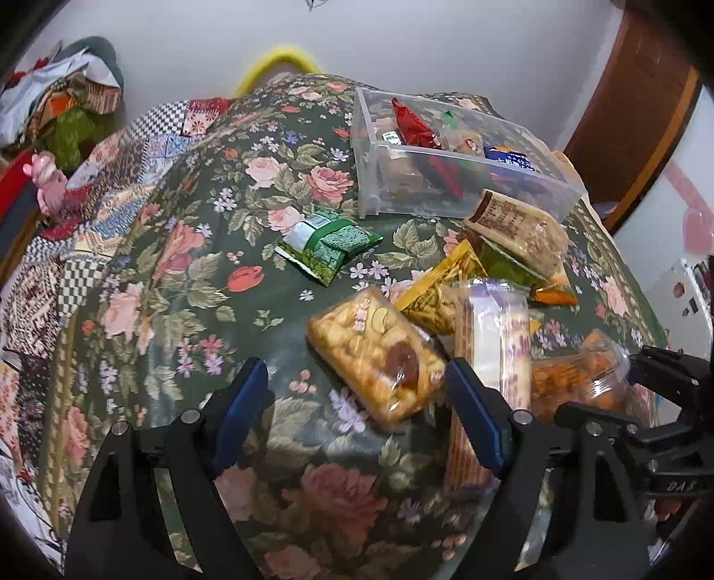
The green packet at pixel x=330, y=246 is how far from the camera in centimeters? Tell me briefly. The green packet at pixel x=330, y=246 sits about 19.7cm away.
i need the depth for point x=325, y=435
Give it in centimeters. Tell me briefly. Maybe 13.7cm.
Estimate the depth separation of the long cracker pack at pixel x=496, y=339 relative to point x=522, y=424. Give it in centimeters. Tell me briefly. Something like 6.3cm.
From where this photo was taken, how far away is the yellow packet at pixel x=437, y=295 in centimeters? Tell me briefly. Estimated at 16.9cm.
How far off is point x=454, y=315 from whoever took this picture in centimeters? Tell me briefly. Estimated at 14.7cm.
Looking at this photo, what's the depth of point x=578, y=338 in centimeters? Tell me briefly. It's roughly 17.8cm from the lens.
